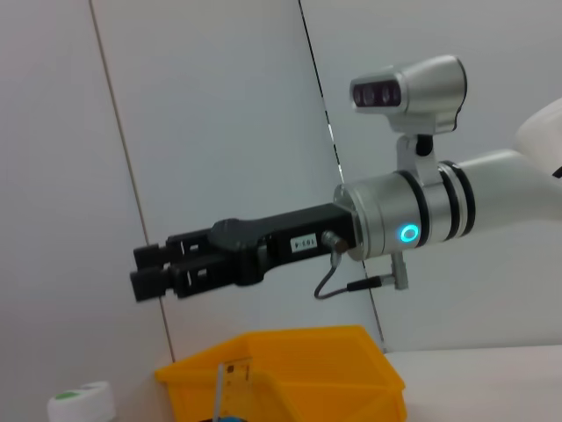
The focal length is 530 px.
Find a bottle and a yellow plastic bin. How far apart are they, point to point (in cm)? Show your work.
Bottle: at (89, 403), depth: about 27.3 cm
Yellow plastic bin: at (328, 374), depth: about 58.2 cm
Gap across the image: about 17.1 cm
Depth gap = 58.2 - 27.3 = 30.9 cm
Distance = sqrt(gap across the image^2 + depth gap^2) = sqrt(17.1^2 + 30.9^2) = 35.3 cm
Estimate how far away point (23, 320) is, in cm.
50.0
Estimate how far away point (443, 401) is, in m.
0.620
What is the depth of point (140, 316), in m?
0.587
